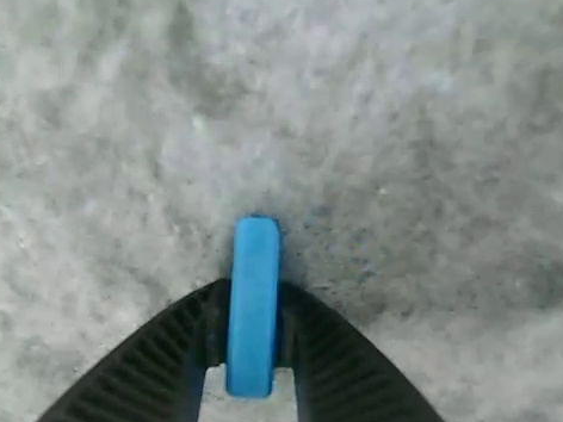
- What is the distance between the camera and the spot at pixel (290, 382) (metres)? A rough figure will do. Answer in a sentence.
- The range from the camera to the spot at pixel (290, 382) is 0.13 m.
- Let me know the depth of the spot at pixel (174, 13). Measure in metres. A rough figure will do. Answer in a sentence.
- The distance from the camera to the spot at pixel (174, 13) is 0.09 m.
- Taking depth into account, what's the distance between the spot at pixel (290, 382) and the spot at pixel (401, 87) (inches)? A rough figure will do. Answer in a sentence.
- The spot at pixel (401, 87) lies at a distance from the spot at pixel (290, 382) of about 3 in.
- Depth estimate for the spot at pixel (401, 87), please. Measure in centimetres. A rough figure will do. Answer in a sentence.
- The estimated depth of the spot at pixel (401, 87) from the camera is 9 cm.
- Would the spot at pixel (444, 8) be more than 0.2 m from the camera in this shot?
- nope
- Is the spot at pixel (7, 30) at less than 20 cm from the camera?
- yep
